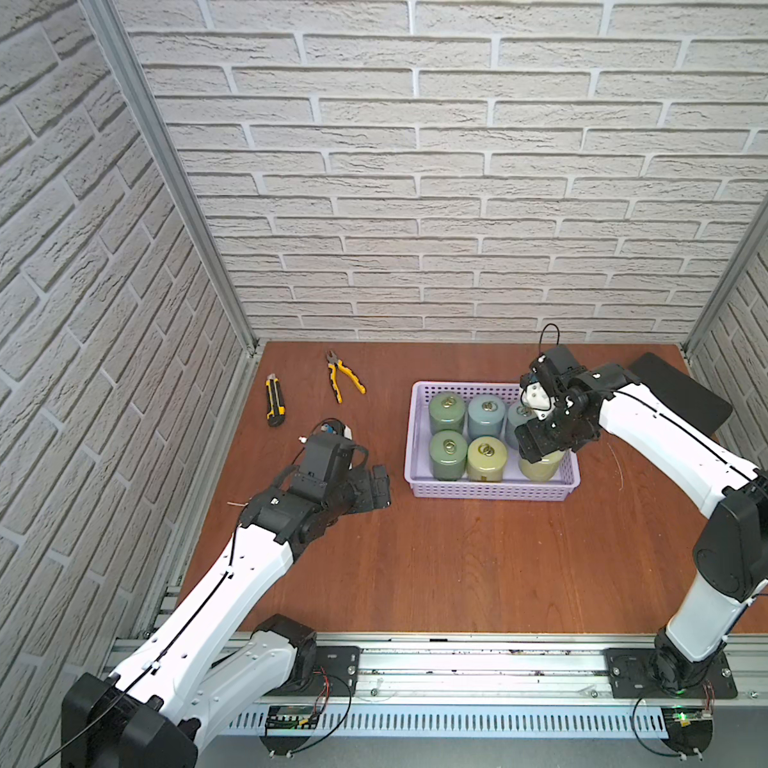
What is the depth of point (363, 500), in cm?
71.1
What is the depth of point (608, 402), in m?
0.588
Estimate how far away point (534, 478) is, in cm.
89.3
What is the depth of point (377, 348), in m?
1.223
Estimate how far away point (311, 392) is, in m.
1.125
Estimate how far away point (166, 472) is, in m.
0.913
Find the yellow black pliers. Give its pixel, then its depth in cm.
(335, 363), 116.4 cm
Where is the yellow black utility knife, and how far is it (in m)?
(276, 413), 1.068 m
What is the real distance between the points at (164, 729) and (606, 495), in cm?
81.7
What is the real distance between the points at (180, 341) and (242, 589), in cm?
66.1
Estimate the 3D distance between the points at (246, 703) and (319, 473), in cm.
28.4
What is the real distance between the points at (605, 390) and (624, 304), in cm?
65.9
